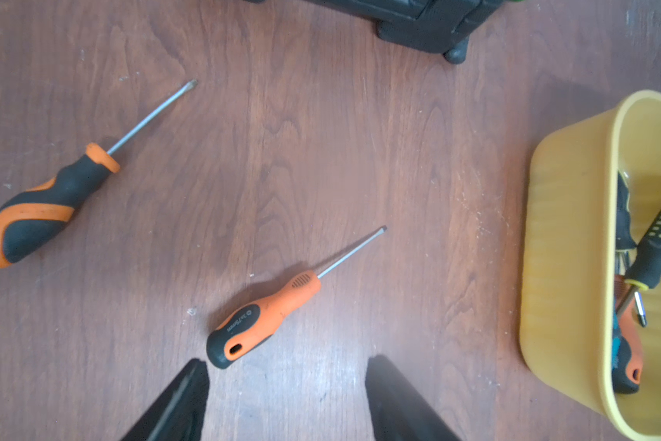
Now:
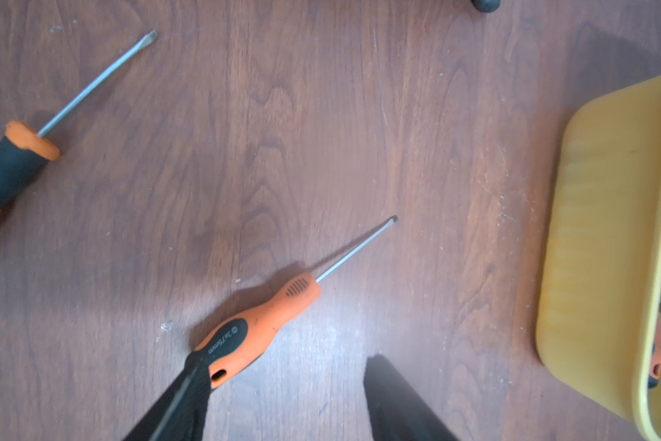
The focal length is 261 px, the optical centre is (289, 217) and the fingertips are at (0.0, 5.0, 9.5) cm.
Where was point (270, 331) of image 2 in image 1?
[278, 315]
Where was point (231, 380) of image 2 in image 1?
[244, 359]
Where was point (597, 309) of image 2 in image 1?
[566, 310]
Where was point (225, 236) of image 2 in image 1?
[242, 237]
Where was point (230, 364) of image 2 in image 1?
[245, 340]
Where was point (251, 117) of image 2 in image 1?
[265, 143]
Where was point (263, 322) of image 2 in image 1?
[272, 307]
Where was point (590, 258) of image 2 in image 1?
[558, 265]
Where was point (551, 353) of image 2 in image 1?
[533, 355]
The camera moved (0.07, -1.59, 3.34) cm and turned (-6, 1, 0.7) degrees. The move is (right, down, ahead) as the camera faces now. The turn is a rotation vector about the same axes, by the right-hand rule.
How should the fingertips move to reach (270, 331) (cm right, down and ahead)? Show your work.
Same point in image 1: (278, 315)
Lens distortion: small
Corrected for the turn = (278, 315) rotated by (6, -1, -0.7) degrees = (275, 285)
Shift in y = 285 - 331 = -46 px
Pixels from centre = 285 - 217 = 68 px
Depth = (focal length * move down - pixels from centre * move ahead) / shift = (261 * (-1.59) - 68 * 3.34) / (-46) = (-414.99 - 227.12) / (-46) = -642.11 / (-46) = 14.0 cm
Right of the camera ~ -1.0 cm
Down from the camera ~ 5.7 cm
Offset = (right, down, depth) - fingertips = (-1.0, 5.7, 14.0) - (0.0, 5.0, 9.5) = (-1.0, 0.7, 4.5) cm
Between the fingers? no
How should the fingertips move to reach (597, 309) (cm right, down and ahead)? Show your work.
Same point in image 1: (566, 310)
Lens distortion: small
Corrected for the turn = (566, 310) rotated by (6, -1, -0.7) degrees = (549, 276)
Shift in x = 549 - 597 = -48 px
Pixels from centre = 549 - 289 = 260 px
Depth = (focal length * move right - pixels from centre * move ahead) / shift = (261 * 0.07 - 260 * 3.34) / (-48) = (18.27 - 868.4) / (-48) = -850.13 / (-48) = 17.7 cm
Right of the camera ~ 21.0 cm
Down from the camera ~ 5.8 cm
Offset = (right, down, depth) - fingertips = (21.0, 5.8, 17.7) - (0.0, 5.0, 9.5) = (21.0, 0.8, 8.2) cm
Between the fingers? no
